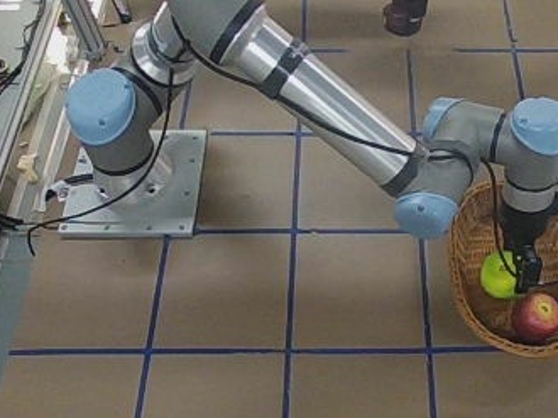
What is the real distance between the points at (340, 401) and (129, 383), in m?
0.353
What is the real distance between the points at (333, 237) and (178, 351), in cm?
34.7
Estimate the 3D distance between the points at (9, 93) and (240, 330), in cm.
173.9
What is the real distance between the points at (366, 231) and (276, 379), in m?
0.331
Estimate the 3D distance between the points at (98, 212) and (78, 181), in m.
0.092
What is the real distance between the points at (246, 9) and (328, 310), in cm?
54.4
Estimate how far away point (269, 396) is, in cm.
102.7
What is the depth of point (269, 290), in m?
1.122
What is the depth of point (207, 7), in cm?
70.5
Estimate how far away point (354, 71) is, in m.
1.385
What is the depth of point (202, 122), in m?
1.314
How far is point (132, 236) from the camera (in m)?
1.179
